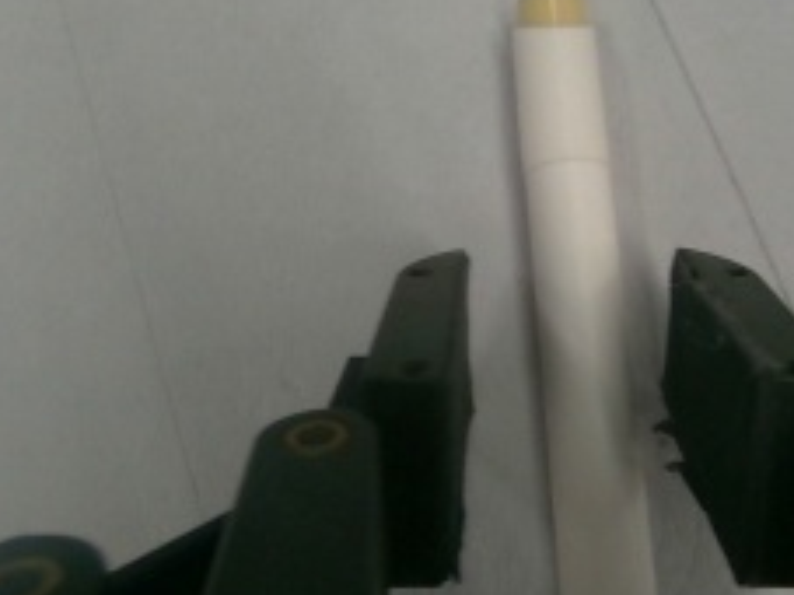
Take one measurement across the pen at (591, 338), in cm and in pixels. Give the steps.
True size ≈ 1.2 cm
Opposite edges: (535, 344), (622, 336)
Size in pixels = √((622 − 535)² + (344 − 336)²) = 87 px
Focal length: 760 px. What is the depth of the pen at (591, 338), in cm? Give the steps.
Depth = focal length × true size ÷ size in pixels = 760 × 1.2 ÷ 87 = 10.5 cm
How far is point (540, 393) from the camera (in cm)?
11.3
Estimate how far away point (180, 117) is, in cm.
12.2
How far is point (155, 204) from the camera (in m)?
0.12
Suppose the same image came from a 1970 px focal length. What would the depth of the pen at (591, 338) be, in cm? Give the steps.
Depth = focal length × true size ÷ size in pixels = 1970 × 1.2 ÷ 87 = 27.2 cm
